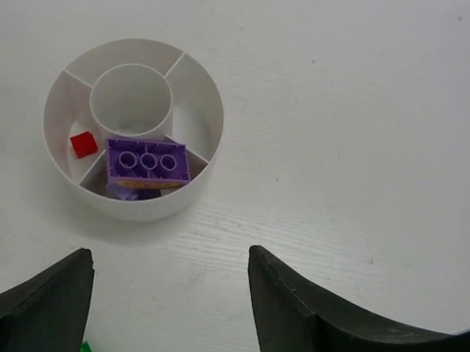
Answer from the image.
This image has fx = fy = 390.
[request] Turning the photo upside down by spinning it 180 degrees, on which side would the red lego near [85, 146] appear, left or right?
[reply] right
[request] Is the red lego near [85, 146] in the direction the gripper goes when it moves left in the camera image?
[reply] yes
